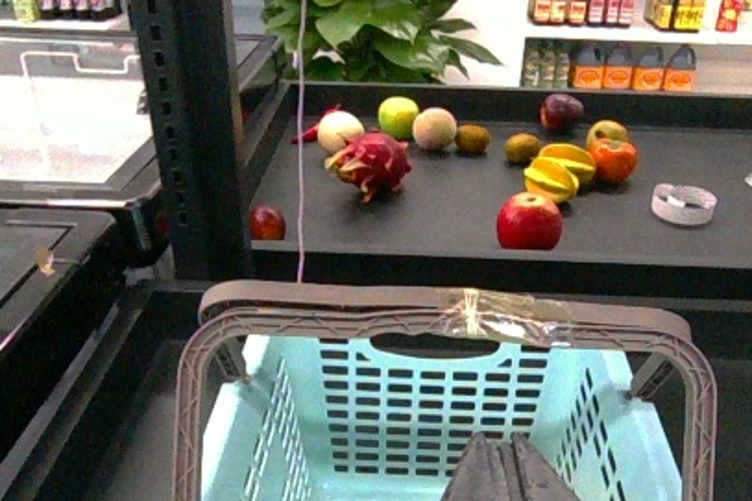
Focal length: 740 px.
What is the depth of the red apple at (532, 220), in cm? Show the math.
Real size ≈ 9.4 cm
Edges: (497, 220), (562, 220)
Apparent size = 562 - 497 = 65 px
Depth = focal length × real size / apparent size = 740 × 9.4 / 65 = 107.0 cm
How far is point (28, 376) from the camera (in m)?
0.669
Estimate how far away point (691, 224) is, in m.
1.231
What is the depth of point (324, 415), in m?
0.674
